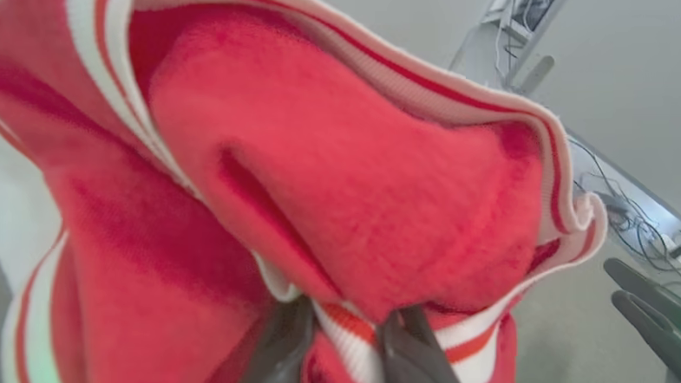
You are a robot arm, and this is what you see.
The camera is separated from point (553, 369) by 0.377 m.
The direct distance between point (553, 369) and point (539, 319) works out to 0.053 m.
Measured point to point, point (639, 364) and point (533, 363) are 0.170 m apart.
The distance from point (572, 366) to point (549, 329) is 0.039 m.
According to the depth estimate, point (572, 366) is 0.390 m from the camera.
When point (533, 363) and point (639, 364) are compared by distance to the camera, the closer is point (533, 363).
